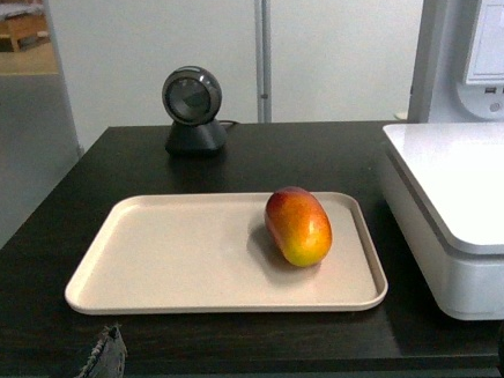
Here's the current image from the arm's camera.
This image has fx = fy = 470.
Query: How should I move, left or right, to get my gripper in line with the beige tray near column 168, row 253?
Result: left
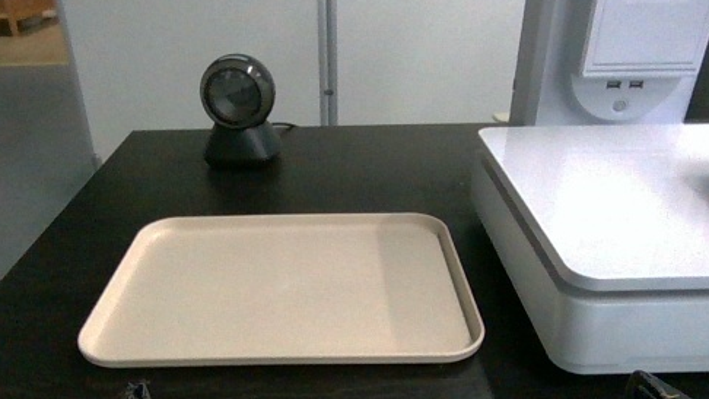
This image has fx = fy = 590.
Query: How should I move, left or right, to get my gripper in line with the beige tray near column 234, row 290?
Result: left
